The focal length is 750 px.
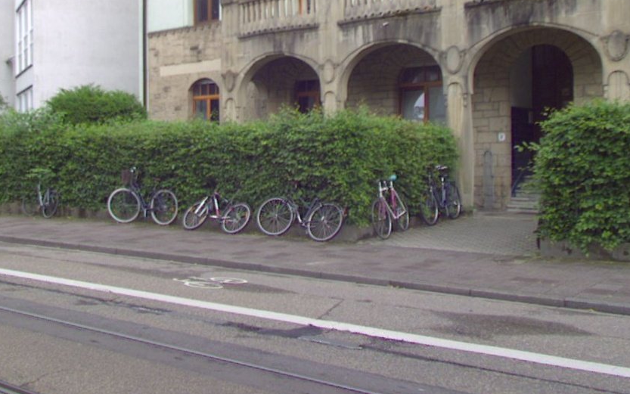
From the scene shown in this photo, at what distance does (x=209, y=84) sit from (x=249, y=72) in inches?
155

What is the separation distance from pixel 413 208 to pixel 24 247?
7143 mm

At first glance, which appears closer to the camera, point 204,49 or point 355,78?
point 355,78

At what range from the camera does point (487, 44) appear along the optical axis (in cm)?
1561

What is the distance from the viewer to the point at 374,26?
655 inches

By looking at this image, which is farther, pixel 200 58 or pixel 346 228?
pixel 200 58

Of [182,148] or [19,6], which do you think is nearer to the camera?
[182,148]

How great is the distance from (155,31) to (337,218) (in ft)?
43.4

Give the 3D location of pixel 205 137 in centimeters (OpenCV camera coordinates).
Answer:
(-214, -113, 1449)

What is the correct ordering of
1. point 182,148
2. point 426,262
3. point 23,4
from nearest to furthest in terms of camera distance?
point 426,262 → point 182,148 → point 23,4

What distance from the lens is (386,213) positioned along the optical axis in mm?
13371

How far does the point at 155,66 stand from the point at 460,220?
12.4 meters

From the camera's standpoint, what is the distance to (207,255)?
36.8 ft

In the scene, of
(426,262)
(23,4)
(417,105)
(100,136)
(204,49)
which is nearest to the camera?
(426,262)

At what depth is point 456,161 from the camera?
15541 millimetres

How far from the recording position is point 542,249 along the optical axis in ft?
37.9

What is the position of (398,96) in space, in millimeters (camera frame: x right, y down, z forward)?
(1974, -2372, 18464)

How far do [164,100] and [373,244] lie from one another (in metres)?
13.0

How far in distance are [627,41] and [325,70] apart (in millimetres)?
6351

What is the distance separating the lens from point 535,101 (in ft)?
59.7

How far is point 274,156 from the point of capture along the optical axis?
13551 mm

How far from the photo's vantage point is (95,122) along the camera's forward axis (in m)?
18.8

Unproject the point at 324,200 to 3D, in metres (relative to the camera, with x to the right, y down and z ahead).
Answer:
(0.13, 0.04, 13.04)
